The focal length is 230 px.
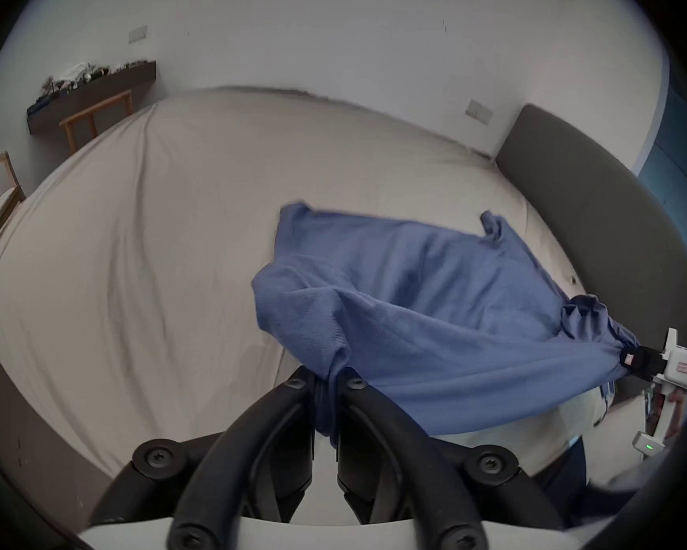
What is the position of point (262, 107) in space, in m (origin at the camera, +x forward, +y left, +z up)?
(0.689, 0.309, 0.655)

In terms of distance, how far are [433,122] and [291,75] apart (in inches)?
33.39

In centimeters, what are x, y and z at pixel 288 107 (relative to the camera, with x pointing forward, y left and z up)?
(74.9, 21.7, 69.3)

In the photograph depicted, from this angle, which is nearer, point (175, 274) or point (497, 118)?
point (175, 274)

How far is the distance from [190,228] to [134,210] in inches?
5.44

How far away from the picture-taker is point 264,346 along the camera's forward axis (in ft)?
0.731

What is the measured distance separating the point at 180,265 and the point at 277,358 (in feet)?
0.573

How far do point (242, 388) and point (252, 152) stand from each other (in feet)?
1.590

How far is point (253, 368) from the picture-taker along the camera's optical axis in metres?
0.206

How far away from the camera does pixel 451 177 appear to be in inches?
26.07

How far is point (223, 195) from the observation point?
33.9cm

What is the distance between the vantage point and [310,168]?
0.456 m

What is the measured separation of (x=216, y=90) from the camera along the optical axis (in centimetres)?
83.6

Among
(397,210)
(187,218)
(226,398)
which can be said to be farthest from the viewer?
(397,210)

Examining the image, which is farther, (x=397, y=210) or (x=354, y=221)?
(x=397, y=210)

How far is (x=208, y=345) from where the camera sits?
0.204 metres

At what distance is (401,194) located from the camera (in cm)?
48.4

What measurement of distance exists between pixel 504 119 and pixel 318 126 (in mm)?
1239

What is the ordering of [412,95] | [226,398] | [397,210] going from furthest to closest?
[412,95] > [397,210] > [226,398]

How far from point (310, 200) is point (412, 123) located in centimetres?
112.4

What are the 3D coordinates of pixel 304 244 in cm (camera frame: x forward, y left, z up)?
(31.4, 5.5, 4.3)

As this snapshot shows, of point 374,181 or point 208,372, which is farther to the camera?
point 374,181

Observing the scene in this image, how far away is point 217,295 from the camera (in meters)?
0.238
